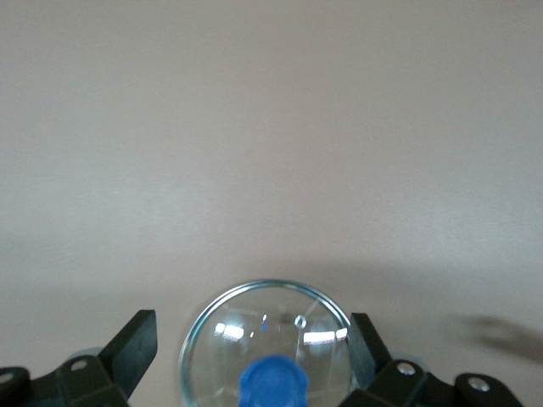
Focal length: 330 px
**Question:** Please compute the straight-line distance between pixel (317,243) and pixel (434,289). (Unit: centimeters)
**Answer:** Approx. 13 centimetres

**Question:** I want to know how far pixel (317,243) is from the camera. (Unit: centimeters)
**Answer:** Approx. 33 centimetres

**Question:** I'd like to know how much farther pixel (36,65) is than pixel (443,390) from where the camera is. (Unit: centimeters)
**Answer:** Approx. 23 centimetres

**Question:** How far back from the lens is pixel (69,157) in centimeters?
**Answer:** Approx. 32 centimetres

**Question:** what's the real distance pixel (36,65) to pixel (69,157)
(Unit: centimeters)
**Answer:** Approx. 10 centimetres

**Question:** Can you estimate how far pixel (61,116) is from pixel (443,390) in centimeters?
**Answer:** Approx. 38 centimetres

